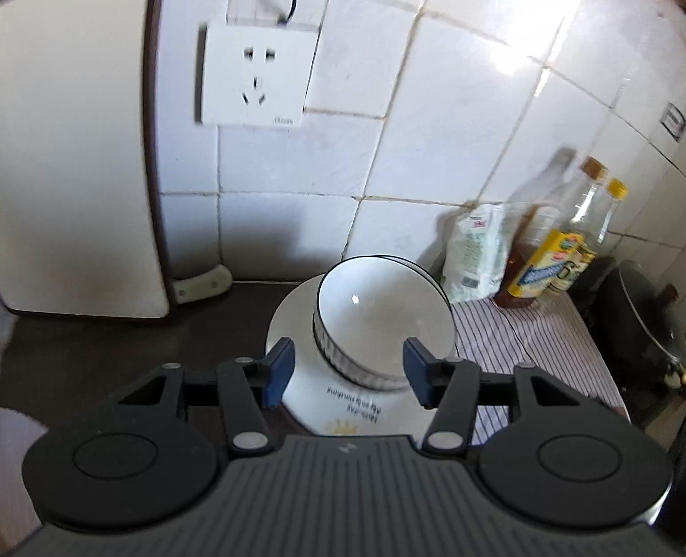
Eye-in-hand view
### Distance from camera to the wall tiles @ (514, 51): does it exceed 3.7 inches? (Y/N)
Y

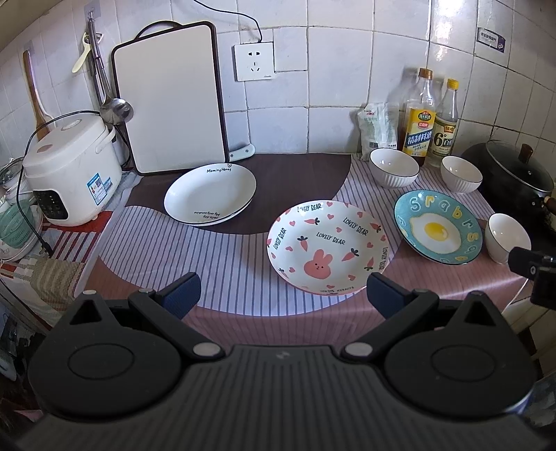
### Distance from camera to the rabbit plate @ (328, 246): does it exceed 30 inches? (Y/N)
N

